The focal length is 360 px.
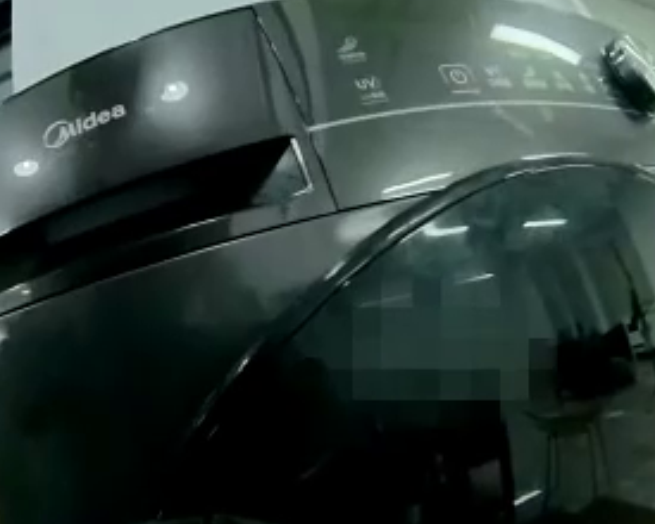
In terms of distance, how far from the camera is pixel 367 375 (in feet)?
0.50

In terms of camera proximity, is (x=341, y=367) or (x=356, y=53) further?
(x=356, y=53)

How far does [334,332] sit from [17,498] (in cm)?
17.4

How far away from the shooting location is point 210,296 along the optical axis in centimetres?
14.2

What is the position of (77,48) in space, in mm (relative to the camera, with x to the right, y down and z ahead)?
(-742, -754, 953)

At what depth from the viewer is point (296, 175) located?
160 mm

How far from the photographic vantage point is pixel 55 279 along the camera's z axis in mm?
133

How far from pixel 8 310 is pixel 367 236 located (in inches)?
6.70

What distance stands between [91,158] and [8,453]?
15.2cm

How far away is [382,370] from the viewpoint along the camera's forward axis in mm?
155

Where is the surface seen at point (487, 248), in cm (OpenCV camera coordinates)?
(7.5, -0.8, 17.7)

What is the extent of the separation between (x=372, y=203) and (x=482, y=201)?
2.21 inches

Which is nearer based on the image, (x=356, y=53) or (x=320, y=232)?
(x=320, y=232)

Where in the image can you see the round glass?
(496, 391)

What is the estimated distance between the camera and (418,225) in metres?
0.17

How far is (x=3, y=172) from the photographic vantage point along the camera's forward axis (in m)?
0.14

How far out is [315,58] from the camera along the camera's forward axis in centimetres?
17.7

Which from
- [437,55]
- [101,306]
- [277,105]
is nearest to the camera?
[101,306]
